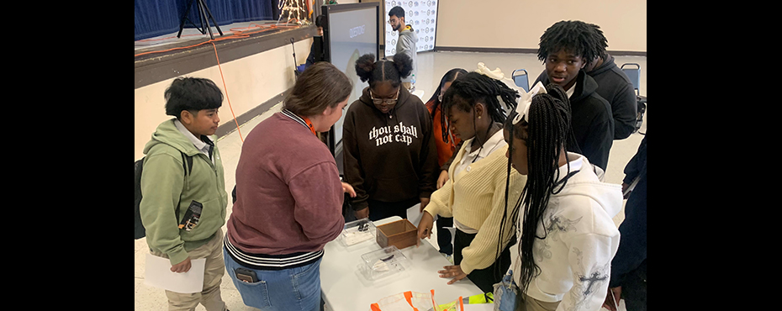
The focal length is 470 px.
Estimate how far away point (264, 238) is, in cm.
165.8
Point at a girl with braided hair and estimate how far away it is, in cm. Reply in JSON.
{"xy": [475, 181], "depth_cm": 181.5}
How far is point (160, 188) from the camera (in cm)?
184.1
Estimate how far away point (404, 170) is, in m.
2.398
